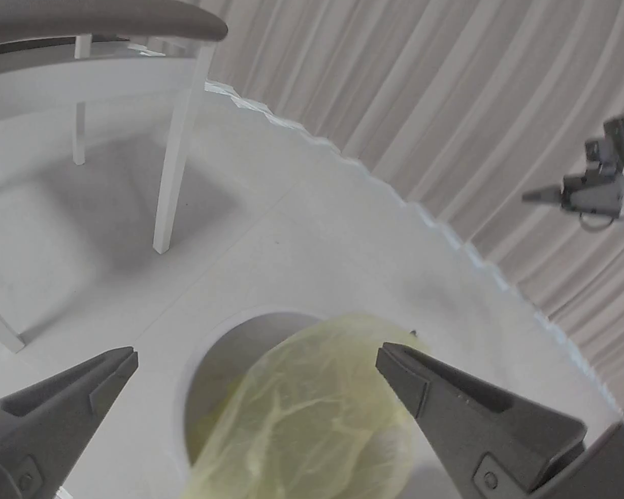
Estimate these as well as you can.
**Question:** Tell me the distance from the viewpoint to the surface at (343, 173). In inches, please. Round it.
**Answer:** Around 48 in.

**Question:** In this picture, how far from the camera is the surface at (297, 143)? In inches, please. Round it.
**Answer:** The depth is 48 in.

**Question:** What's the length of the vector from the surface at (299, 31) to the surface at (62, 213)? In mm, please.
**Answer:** Best guess: 1290 mm.

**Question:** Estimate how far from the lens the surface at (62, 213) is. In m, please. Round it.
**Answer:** Close to 0.40 m.

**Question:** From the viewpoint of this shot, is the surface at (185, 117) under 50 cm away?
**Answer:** yes

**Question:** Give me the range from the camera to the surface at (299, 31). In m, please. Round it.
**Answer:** It's 1.04 m away.

